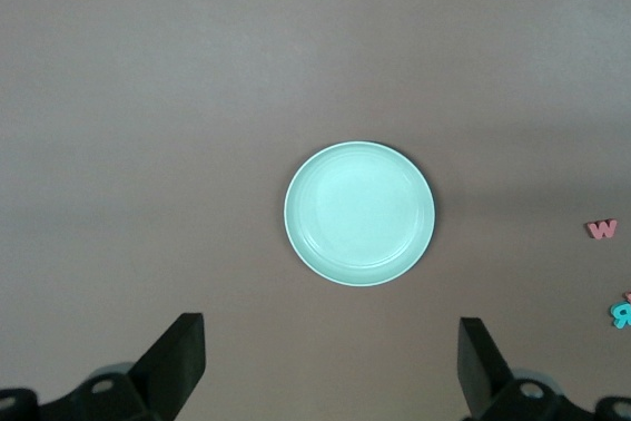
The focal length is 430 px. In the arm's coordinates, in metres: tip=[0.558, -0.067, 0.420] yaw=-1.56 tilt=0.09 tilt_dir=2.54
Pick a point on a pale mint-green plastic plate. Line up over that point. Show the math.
Pale mint-green plastic plate: at (360, 208)
Where the gripper would land: (368, 171)
Gap right in the image ≈ -0.012 m
Gap up in the image ≈ -0.052 m
Image right, in the arm's axes = (cos(yaw), sin(yaw)) = (cos(-1.56), sin(-1.56)) = (0.011, -1.000)
Image up, in the arm's axes = (-sin(yaw), cos(yaw)) = (1.000, 0.011)
Move = gap right × image right + gap up × image up = -0.012 × (0.011, -1.000) + (-0.052) × (1.000, 0.011) = (-0.052, 0.011) m
New position = tip + move = (0.558, -0.067) + (-0.052, 0.011) = (0.506, -0.056) m
Distance to move = √((-0.052)² + 0.011²) = 0.053 m
Already lined up (within 0.02 m)? 0.053 ≥ 0.02, so no
